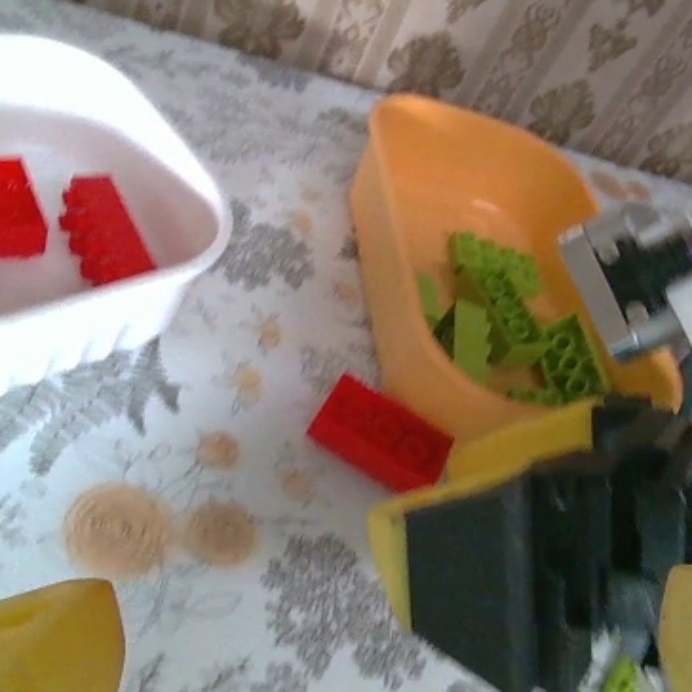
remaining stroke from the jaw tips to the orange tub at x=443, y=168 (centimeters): 44
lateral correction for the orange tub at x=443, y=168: right
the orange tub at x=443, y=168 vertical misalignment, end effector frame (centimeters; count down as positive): 5
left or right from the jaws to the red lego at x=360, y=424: left
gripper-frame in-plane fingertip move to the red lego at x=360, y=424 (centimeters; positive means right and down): [-1, 11]
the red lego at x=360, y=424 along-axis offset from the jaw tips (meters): 0.22
